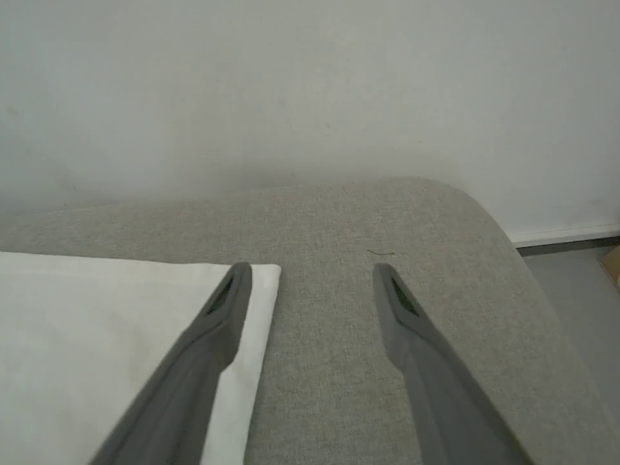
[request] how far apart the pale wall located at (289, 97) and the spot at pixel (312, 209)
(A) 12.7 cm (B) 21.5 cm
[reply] A
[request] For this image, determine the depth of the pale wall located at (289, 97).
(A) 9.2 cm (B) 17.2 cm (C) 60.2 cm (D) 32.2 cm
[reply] D
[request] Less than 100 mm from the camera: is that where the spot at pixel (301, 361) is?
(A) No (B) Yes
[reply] A
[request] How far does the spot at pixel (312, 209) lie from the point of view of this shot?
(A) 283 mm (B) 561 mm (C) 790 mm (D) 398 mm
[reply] A
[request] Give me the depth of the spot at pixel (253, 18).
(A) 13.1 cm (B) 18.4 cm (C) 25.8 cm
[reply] C
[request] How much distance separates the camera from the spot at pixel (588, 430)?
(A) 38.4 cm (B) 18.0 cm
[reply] B
